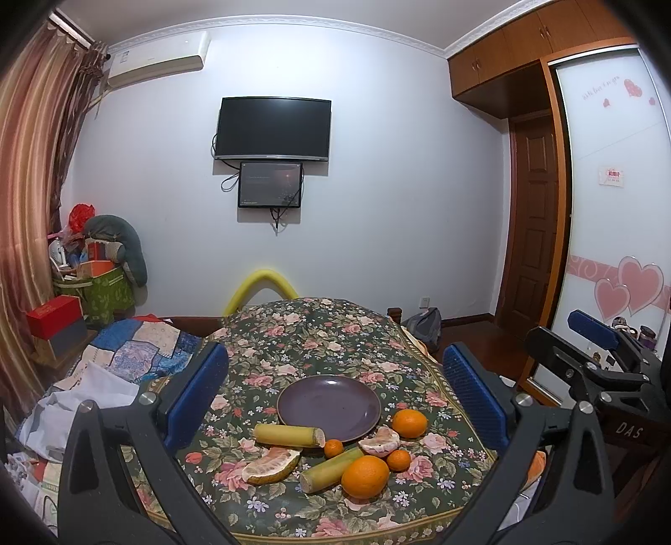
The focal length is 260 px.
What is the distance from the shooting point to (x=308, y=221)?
66.21 inches

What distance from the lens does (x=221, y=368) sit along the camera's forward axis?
4.19 inches

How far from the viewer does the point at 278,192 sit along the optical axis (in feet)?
4.989

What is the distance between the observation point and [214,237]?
5.097 feet

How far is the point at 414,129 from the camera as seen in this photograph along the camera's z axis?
1702mm

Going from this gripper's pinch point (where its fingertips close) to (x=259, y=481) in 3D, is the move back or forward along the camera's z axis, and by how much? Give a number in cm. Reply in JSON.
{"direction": "forward", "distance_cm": 11.6}

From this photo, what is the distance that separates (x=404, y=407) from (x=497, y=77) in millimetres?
2033

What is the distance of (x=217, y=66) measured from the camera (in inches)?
49.61

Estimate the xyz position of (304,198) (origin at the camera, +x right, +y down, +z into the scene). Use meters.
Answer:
(-0.211, -0.475, 1.640)

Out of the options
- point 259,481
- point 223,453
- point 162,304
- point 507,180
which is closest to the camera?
point 259,481

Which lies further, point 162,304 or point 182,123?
point 162,304

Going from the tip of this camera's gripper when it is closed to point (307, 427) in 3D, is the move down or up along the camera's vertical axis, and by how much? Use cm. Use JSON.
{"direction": "down", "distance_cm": 20.6}

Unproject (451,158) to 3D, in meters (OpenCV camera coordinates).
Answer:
(0.947, -0.918, 1.825)

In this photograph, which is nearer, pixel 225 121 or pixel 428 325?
pixel 225 121

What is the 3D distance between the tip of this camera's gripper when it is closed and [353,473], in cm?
24.8

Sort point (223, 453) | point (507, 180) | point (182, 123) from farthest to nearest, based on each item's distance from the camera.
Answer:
1. point (507, 180)
2. point (182, 123)
3. point (223, 453)

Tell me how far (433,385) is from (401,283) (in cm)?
146.1

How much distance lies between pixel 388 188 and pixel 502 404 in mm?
1836

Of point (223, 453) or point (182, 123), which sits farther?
point (182, 123)

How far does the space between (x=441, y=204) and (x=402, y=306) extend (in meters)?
0.880

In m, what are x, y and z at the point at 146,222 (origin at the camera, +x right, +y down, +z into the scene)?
(-1.301, -0.327, 1.397)

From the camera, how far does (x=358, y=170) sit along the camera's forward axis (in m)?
1.683

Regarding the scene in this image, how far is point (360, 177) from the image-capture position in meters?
1.697

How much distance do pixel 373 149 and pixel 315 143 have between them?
17.14 inches

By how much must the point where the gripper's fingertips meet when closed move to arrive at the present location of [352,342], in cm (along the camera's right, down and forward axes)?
(4.8, 18.0, 62.1)

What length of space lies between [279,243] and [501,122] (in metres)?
2.414

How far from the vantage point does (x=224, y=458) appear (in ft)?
0.929
